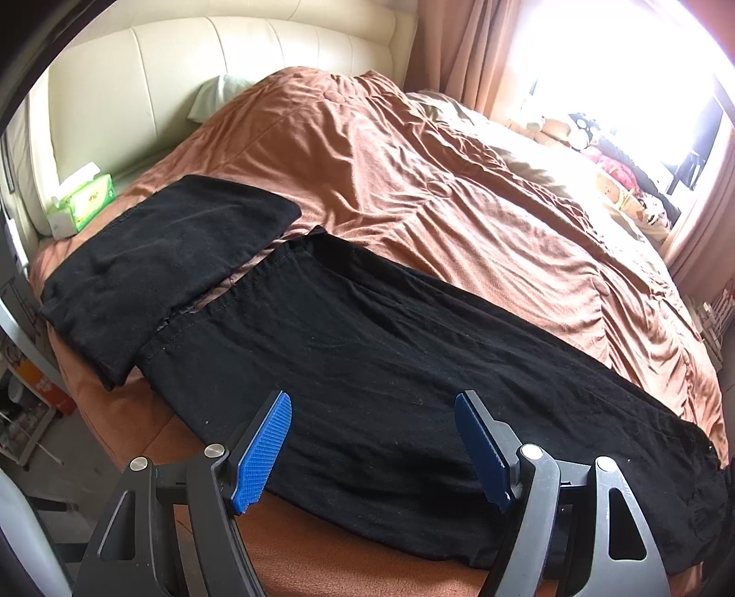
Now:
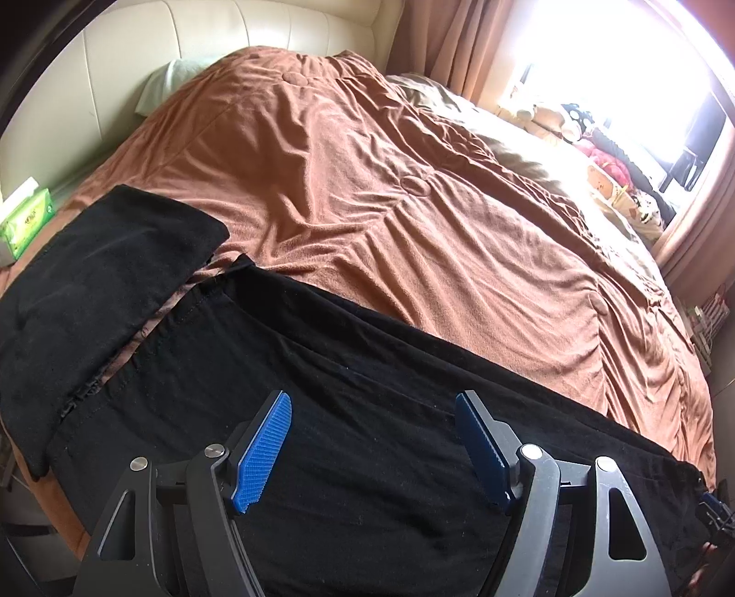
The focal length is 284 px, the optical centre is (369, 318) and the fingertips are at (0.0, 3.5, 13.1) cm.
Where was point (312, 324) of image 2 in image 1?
[374, 275]
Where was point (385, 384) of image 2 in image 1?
[429, 317]
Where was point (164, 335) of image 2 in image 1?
[260, 274]
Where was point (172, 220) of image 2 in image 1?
[253, 199]
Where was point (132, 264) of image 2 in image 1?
[222, 228]
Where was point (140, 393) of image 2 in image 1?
[238, 313]
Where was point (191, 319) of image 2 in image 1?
[282, 265]
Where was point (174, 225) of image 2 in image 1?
[256, 203]
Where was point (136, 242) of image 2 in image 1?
[223, 213]
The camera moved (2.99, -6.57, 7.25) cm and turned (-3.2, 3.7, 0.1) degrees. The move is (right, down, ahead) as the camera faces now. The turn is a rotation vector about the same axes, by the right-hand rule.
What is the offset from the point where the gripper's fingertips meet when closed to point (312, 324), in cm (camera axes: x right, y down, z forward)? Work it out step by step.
Match in image 1: (374, 275)
Lens distortion: small
Corrected for the turn = (374, 275) rotated by (3.2, -3.7, -0.1) degrees = (356, 259)
Shift in y = 259 − 324 = -65 px
Pixels from centre = 259 − 318 = -59 px
Depth = (focal length × move down − pixels from centre × move ahead) / shift = (284 × (-6.57) − (-59) × 7.25) / (-65) = (-1865.88 − (-427.75)) / (-65) = -1438.13 / (-65) = 22.1 cm
Right of the camera = (x − centre x) × depth / focal length = (312 − 369) × 22.1 / 284 = -4.4 cm
Down from the camera = (y − centre y) × depth / focal length = (324 − 318) × 22.1 / 284 = 0.5 cm
From the fingertips = (right, down, depth) − fingertips = (-4.4, 0.5, 22.1) − (0.0, 3.5, 13.1) = (-4.4, -3.0, 9.0) cm
If I closed now, would that point be between the fingertips? no
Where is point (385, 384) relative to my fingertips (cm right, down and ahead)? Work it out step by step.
Match in image 1: (429, 317)
Lens distortion: small
Corrected for the turn = (429, 317) rotated by (3.2, -3.7, -0.1) degrees = (410, 301)
Shift in y = 301 − 384 = -83 px
Pixels from centre = 301 − 318 = -17 px
Depth = (focal length × move down − pixels from centre × move ahead) / shift = (284 × (-6.57) − (-17) × 7.25) / (-83) = (-1865.88 − (-123.25)) / (-83) = -1742.63 / (-83) = 21.0 cm
Right of the camera = (x − centre x) × depth / focal length = (385 − 369) × 21.0 / 284 = 1.2 cm
Down from the camera = (y − centre y) × depth / focal length = (384 − 318) × 21.0 / 284 = 4.9 cm
From the fingertips = (right, down, depth) − fingertips = (1.2, 4.9, 21.0) − (0.0, 3.5, 13.1) = (1.2, 1.4, 7.9) cm
If I closed now, would that point be between the fingertips? no
